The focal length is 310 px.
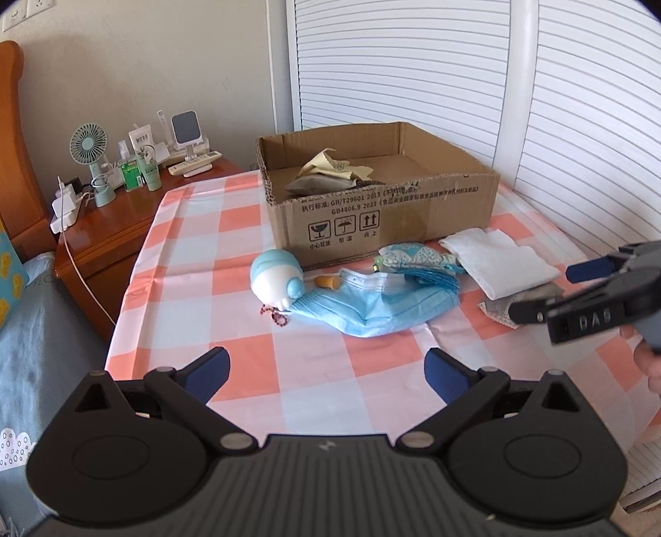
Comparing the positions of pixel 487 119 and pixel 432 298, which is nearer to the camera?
pixel 432 298

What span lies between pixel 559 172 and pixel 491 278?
1.054 feet

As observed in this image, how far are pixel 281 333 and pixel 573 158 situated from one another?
497 millimetres

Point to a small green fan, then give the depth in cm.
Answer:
[89, 144], 51.4 cm

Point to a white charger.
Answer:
(65, 206)

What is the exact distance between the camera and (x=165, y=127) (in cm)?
69.2

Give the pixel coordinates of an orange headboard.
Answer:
(13, 144)

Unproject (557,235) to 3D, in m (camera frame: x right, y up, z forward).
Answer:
(0.316, 0.058, 0.332)

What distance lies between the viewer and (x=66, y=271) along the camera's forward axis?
440 millimetres

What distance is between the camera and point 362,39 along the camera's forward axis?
59.7 cm

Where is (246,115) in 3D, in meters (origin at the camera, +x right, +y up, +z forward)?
(-0.271, 0.551, 0.916)

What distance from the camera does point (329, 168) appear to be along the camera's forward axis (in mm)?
368

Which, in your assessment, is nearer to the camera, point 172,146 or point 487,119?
point 487,119

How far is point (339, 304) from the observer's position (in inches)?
9.93

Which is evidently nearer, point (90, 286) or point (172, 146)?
point (90, 286)

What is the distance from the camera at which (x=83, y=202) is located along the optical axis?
2.039 feet

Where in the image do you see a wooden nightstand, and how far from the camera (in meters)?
[120,223], 0.522 meters

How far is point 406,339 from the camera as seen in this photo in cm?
23.7

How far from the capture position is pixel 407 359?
0.732 feet

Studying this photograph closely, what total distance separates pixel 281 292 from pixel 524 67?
50.2cm

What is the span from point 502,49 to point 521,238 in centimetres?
36.3
